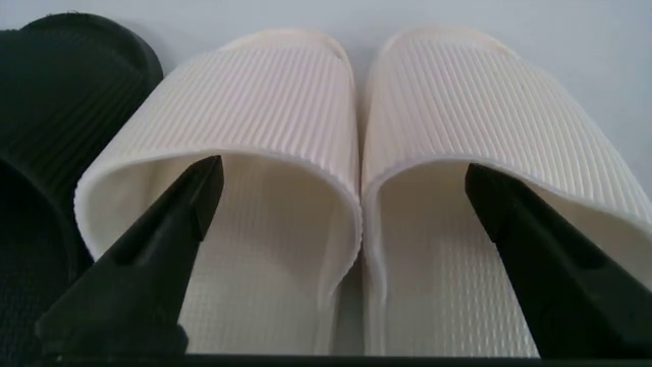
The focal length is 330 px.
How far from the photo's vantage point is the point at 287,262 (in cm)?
17.4

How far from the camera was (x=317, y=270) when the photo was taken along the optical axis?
0.173m

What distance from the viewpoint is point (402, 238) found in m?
0.171

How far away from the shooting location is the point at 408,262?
167 millimetres

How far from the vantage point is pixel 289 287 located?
0.557 ft

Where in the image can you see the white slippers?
(285, 112)

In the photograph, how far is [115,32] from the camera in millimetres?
193

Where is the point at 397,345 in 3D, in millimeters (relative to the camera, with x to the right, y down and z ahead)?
(34, 76, 155)

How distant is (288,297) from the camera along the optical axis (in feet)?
0.549

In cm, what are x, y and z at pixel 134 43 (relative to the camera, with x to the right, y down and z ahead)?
(-11.1, -8.1, 19.3)

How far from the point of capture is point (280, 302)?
6.51 inches
